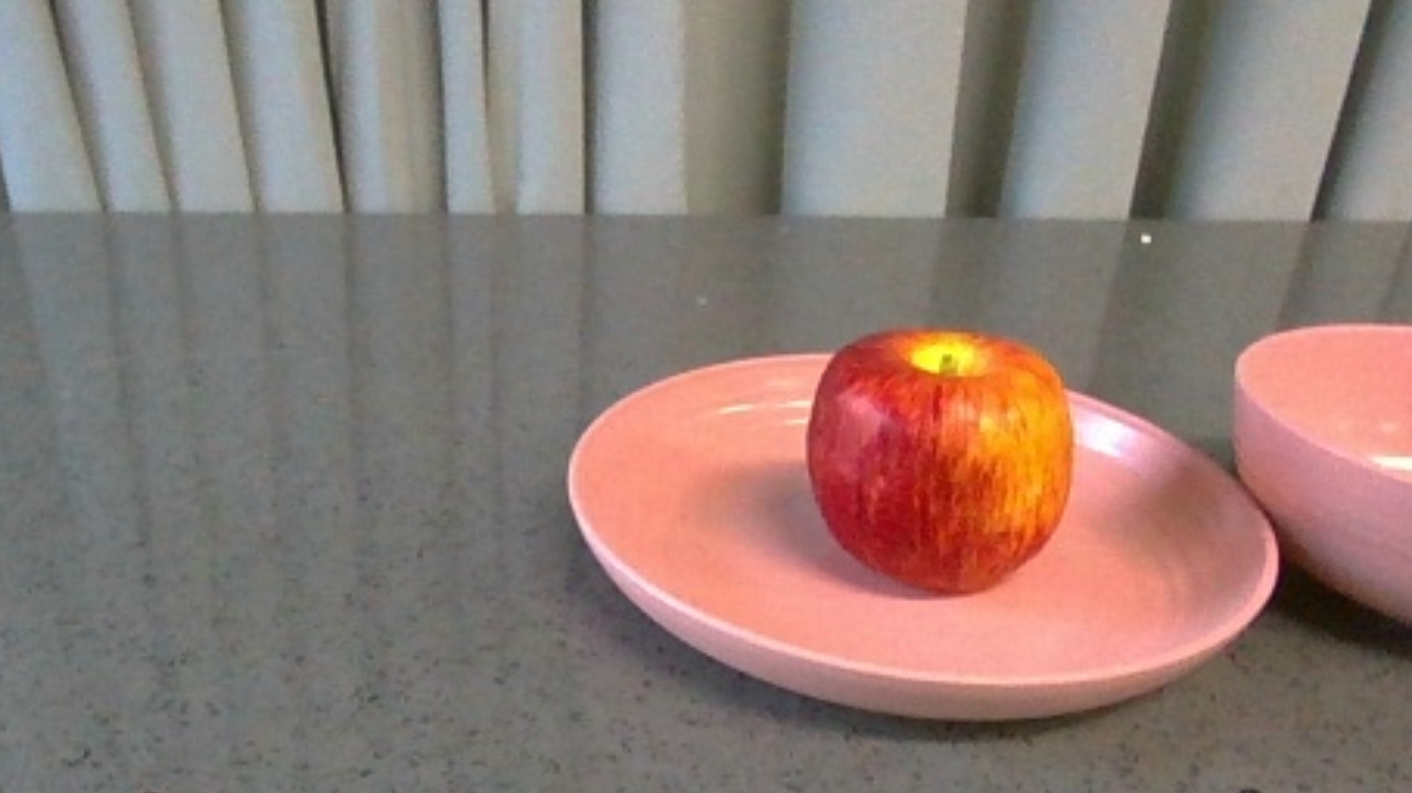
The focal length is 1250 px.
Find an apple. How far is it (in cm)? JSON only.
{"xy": [937, 458], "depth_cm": 31.1}
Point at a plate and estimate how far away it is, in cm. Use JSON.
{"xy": [723, 548], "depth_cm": 36.6}
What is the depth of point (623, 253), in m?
0.65
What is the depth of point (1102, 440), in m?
0.39
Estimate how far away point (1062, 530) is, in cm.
37.2
